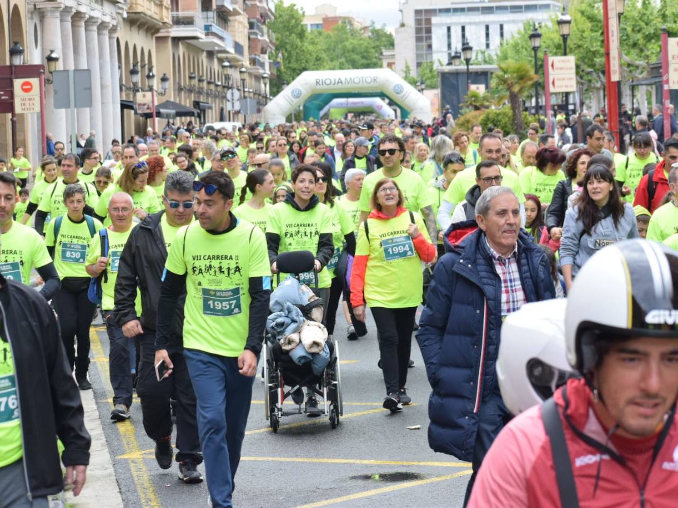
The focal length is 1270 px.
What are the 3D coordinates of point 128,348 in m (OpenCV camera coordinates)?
(-1.64, 0.73, 9.89)

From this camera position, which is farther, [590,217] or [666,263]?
[590,217]

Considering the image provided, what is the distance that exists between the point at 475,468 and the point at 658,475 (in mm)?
3391

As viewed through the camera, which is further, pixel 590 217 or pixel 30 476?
pixel 590 217

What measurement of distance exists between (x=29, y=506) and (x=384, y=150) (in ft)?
25.7

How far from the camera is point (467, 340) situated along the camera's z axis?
572 centimetres

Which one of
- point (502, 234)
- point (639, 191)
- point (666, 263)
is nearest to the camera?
point (666, 263)

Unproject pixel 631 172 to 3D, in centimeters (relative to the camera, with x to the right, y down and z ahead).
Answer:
(337, -94, 1462)

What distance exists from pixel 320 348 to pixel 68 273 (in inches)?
114

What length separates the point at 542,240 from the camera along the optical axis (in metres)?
10.7

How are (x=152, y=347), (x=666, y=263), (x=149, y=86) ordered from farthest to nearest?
(x=149, y=86)
(x=152, y=347)
(x=666, y=263)

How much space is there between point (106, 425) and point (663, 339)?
767 centimetres

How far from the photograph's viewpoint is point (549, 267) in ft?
19.3

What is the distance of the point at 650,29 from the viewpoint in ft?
177

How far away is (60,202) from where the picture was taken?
45.2 feet

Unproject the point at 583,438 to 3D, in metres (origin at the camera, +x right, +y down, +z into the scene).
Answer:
(0.45, 0.34, 2.35)

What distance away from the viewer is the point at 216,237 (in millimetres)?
6667

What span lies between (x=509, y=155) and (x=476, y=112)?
2948 centimetres

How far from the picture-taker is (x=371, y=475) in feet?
25.6

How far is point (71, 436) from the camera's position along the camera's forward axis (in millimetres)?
4487

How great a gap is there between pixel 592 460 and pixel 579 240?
250 inches

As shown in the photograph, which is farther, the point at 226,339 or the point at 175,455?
the point at 175,455

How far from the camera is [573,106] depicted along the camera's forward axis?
59.9m
